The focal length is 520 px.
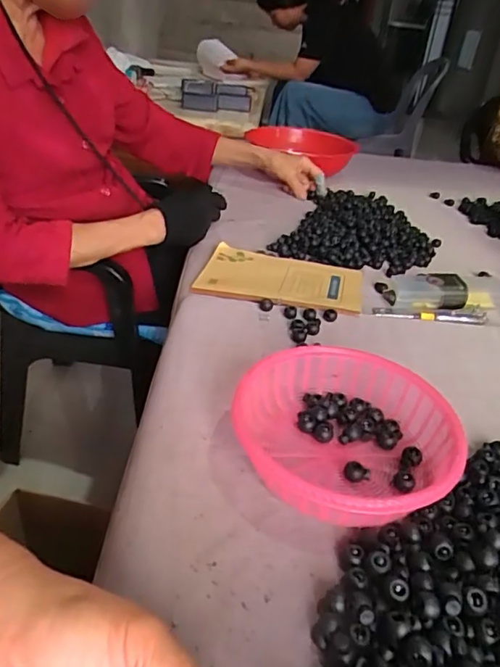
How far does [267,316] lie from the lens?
1.972ft

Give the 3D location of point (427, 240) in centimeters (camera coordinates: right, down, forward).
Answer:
(30.6, -16.1, 89.9)

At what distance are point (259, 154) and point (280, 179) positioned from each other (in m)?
0.067

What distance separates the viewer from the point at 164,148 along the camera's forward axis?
3.424 ft

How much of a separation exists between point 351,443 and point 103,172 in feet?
2.079

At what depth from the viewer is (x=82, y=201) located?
83.8 centimetres

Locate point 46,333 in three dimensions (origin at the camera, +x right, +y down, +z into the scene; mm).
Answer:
(-366, -1, 937)

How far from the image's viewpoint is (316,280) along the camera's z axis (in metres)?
0.711

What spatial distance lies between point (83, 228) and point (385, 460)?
54.7 centimetres

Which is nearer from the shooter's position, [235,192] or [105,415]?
[235,192]

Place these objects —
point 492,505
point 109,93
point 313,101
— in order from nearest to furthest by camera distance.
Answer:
point 492,505 < point 109,93 < point 313,101

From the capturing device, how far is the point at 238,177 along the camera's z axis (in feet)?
3.605

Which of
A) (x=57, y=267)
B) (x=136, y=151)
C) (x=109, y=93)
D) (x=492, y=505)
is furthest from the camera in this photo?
(x=136, y=151)

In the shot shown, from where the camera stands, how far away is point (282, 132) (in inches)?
47.60

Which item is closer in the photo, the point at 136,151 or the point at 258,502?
the point at 258,502

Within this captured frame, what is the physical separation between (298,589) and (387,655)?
0.210 feet

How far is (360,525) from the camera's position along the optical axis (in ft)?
1.167

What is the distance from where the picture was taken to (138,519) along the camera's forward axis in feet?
1.177

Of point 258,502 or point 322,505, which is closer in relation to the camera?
point 322,505

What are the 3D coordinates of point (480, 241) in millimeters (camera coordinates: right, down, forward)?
(421, -167, 951)

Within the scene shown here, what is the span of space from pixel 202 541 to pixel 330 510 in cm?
8.8

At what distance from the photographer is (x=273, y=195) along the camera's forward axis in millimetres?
1069

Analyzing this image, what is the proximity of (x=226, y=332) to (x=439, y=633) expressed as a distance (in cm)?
35.6
